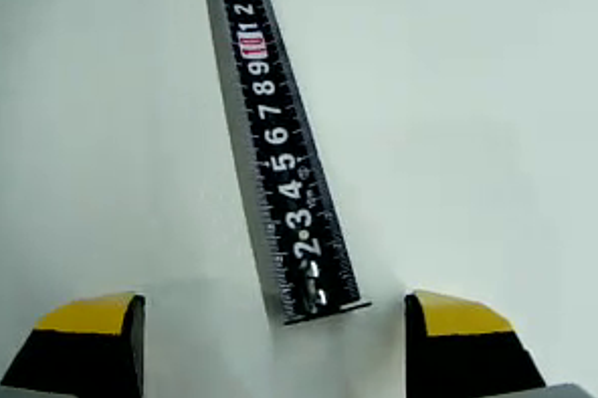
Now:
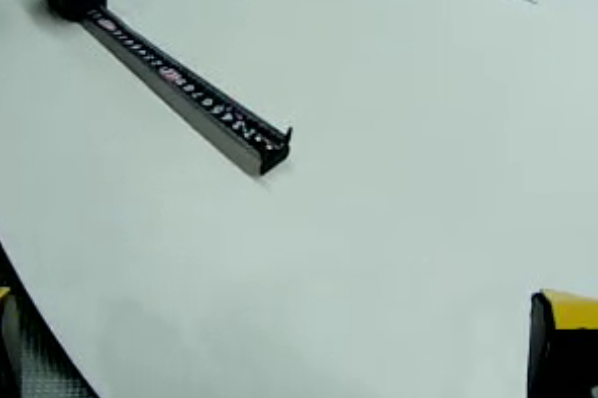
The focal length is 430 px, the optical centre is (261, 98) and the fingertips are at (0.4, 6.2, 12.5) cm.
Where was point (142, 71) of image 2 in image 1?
[217, 17]
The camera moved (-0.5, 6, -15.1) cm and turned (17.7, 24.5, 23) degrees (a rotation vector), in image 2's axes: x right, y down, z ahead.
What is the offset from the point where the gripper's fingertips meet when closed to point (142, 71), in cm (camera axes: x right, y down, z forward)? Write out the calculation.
In image 1: (217, 17)
Lens distortion: small
Without the rotation = (217, 17) rotated by (-17.7, -24.5, -23) degrees = (8, 216)
Shift in y = 216 − 71 = 145 px
Pixels from centre = 216 − 98 = 118 px
Depth = (focal length × move down − pixels from centre × move ahead) / shift = (430 × 6 − 118 × (-15.1)) / 145 = (2580 − (-1781.8)) / 145 = 4361.8 / 145 = 30.1 cm
Right of the camera ≈ -8.6 cm
Down from the camera ≈ -1.9 cm
From the fingertips = (right, down, depth) − fingertips = (-8.6, -1.9, 30.1) − (0.4, 6.2, 12.5) = (-9.0, -8.1, 17.6) cm
Between the fingers? no
